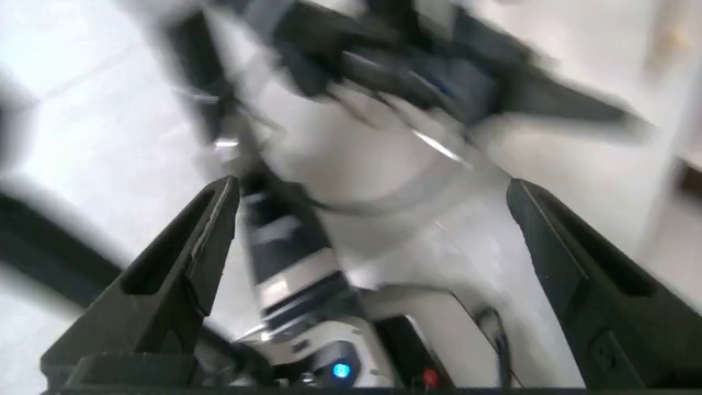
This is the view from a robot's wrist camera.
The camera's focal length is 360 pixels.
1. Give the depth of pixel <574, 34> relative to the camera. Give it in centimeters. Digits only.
51.9
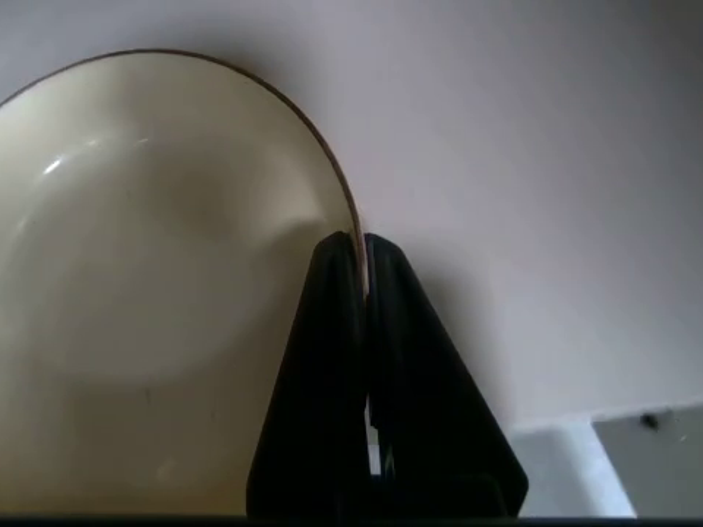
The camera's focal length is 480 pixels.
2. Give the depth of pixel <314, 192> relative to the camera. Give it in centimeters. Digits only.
14.3
